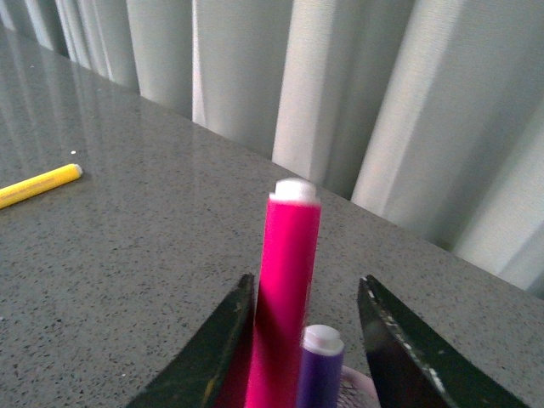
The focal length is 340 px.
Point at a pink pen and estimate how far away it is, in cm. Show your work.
Position in the image: (293, 208)
Opposite edges: (259, 291), (307, 297)
Size in pixels = sqrt((307 - 259)^2 + (297 - 291)^2) = 48 px
Physical size: about 1.2 cm
Distance = focal length * physical size / size in pixels = 340 * 1.2 / 48 = 8.5 cm
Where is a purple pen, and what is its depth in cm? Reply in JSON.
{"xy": [321, 346], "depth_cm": 10.4}
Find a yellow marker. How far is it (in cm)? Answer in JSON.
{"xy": [35, 186], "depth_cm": 32.4}
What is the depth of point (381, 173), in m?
0.348
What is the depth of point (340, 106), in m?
0.375
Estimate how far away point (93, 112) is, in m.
0.495
